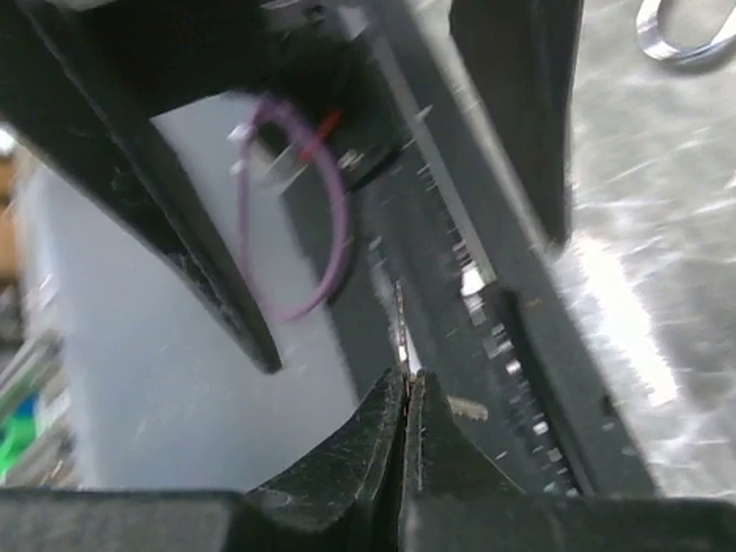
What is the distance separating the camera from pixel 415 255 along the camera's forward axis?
0.413 m

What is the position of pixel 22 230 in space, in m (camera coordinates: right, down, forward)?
(-0.457, -0.060, 0.873)

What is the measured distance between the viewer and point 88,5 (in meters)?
0.134

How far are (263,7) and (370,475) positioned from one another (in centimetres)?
11.9

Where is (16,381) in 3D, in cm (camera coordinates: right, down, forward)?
(-40.8, 12.4, 75.6)

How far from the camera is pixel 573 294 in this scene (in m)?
0.335

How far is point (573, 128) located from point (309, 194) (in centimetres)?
21.6

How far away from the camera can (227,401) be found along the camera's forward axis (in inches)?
20.36

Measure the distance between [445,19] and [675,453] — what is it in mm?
321

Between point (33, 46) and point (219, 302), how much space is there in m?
0.061

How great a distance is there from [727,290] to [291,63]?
0.335 metres

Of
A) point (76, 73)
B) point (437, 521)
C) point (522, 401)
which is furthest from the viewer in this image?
point (522, 401)

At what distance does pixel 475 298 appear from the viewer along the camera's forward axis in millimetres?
377

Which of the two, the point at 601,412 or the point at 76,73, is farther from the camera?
the point at 601,412

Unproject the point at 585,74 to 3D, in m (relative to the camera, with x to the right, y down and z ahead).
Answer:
(0.127, -0.118, 0.354)

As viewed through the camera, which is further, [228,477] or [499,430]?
[228,477]

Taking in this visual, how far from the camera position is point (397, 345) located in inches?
16.02

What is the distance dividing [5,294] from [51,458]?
1.752 m

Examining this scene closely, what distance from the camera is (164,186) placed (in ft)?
0.430

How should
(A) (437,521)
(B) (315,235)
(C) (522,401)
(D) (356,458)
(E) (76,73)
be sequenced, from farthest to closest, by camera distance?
(B) (315,235)
(C) (522,401)
(E) (76,73)
(D) (356,458)
(A) (437,521)

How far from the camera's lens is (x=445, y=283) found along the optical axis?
39.4 cm

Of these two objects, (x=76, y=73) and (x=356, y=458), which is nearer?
(x=356, y=458)

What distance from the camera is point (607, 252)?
32.6cm
